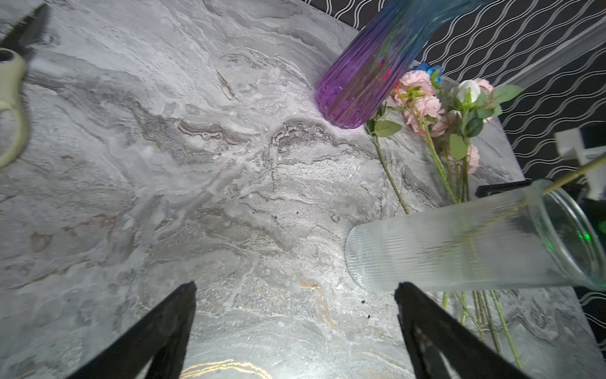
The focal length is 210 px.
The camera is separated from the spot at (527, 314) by 394 mm.
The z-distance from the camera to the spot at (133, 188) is 221 mm.
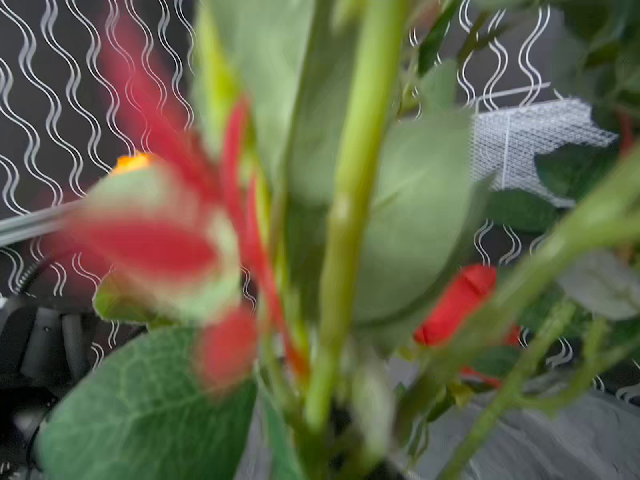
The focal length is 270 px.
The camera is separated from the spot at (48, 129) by 350 mm.
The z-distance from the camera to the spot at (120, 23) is 388 mm.
